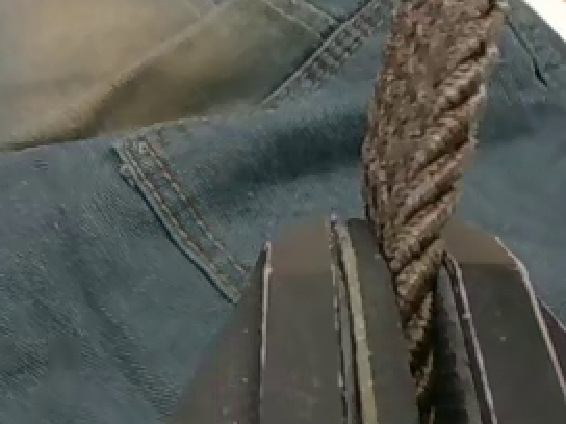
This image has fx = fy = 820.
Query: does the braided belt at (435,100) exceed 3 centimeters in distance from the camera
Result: yes
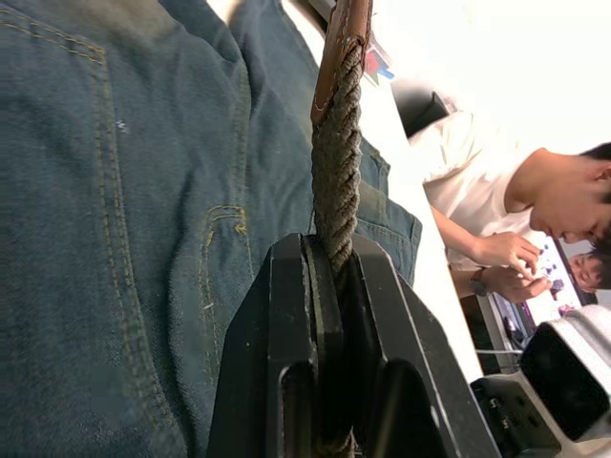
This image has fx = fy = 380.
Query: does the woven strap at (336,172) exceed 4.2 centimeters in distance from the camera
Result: yes
